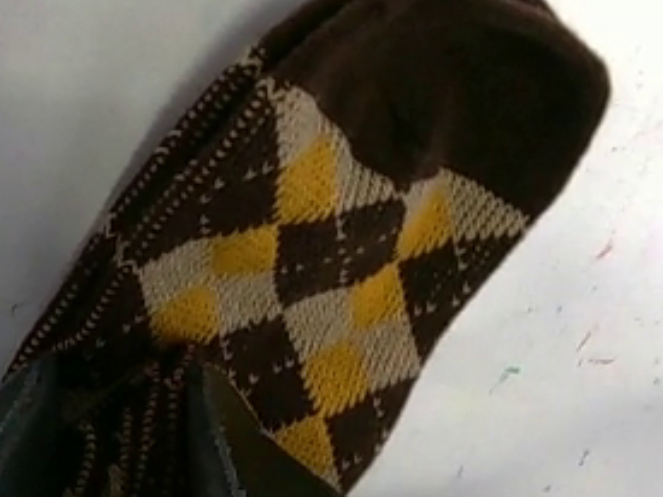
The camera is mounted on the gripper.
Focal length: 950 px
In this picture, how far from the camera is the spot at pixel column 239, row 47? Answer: 5.8 in
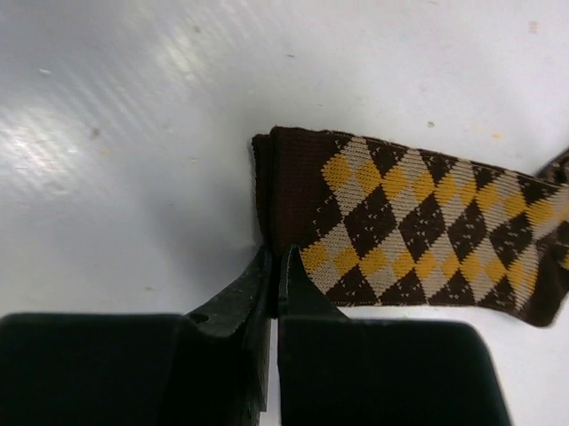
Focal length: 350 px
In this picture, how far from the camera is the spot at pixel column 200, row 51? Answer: 4.9 in
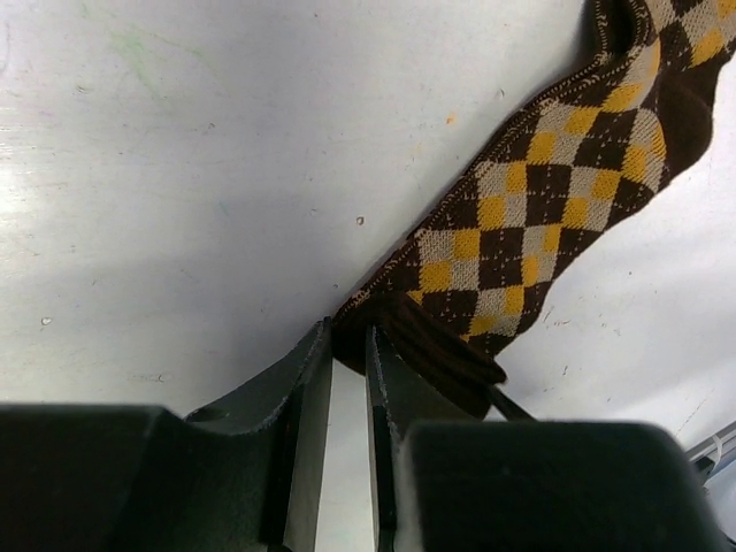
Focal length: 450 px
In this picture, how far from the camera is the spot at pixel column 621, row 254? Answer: 9.1 in
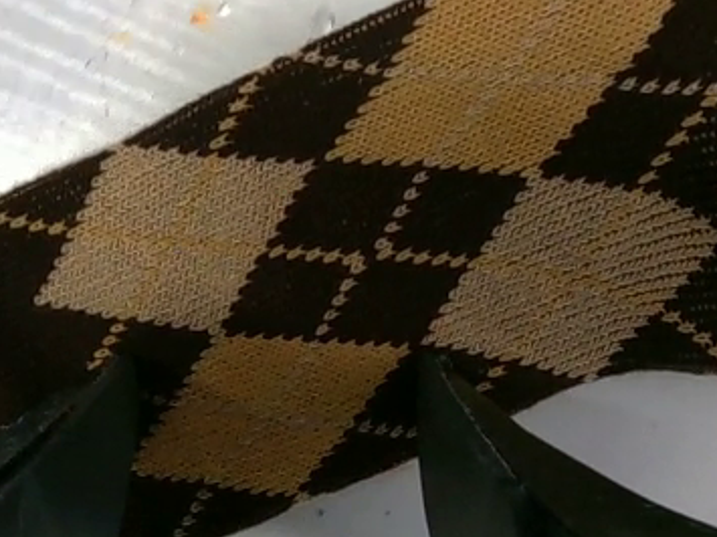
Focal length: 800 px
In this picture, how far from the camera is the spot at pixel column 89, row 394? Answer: 4.7 in
